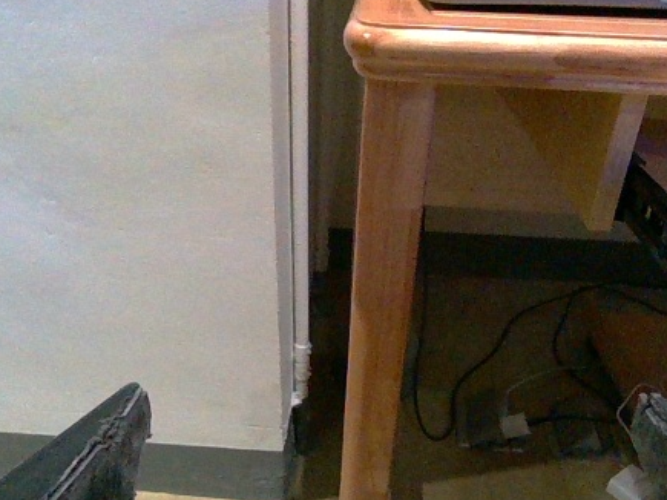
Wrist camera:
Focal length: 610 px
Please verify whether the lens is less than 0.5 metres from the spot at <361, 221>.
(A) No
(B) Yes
(B)
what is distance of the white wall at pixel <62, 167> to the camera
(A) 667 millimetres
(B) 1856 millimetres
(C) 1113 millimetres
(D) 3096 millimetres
(A)
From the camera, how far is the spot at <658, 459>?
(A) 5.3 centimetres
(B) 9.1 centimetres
(B)
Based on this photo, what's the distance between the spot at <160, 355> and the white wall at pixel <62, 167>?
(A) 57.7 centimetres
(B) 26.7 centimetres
(B)
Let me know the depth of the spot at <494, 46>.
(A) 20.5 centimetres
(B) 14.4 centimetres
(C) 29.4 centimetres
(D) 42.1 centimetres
(C)
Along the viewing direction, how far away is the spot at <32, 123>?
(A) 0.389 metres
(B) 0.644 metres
(B)
